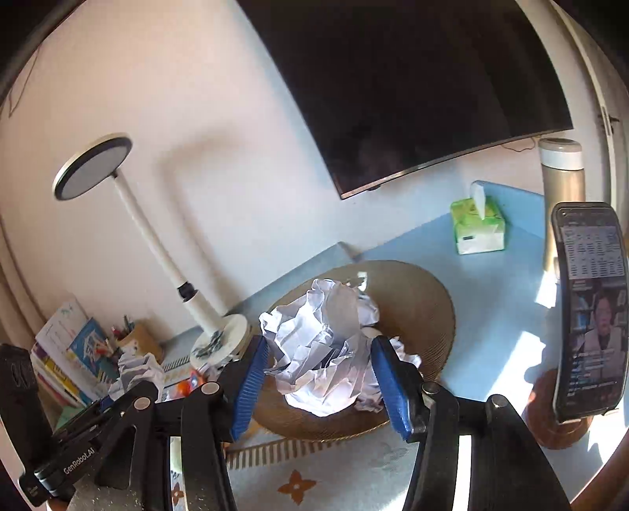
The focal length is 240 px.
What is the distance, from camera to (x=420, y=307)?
0.273 metres

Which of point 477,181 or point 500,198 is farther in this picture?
point 477,181

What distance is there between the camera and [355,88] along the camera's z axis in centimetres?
30.9

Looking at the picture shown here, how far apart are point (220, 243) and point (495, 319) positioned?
0.526 m

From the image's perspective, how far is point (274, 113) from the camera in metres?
0.393

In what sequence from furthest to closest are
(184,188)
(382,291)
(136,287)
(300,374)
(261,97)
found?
1. (136,287)
2. (184,188)
3. (261,97)
4. (382,291)
5. (300,374)

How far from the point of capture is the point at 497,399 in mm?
61

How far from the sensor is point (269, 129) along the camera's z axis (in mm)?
407

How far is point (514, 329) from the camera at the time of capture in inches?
9.02

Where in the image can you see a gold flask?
(560, 185)

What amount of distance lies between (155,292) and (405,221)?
2.107 ft

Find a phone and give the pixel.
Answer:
(592, 311)

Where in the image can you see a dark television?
(413, 78)

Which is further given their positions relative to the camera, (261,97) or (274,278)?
(274,278)

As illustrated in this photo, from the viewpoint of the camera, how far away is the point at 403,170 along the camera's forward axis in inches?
15.01

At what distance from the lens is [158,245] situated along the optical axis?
15.77 inches

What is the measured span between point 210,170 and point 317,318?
0.444 m

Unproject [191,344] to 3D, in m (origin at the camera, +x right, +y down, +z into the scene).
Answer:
(-0.320, 0.167, 0.539)

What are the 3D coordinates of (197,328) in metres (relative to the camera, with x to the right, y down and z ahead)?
(-0.314, 0.129, 0.571)

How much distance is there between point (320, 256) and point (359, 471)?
0.431 meters
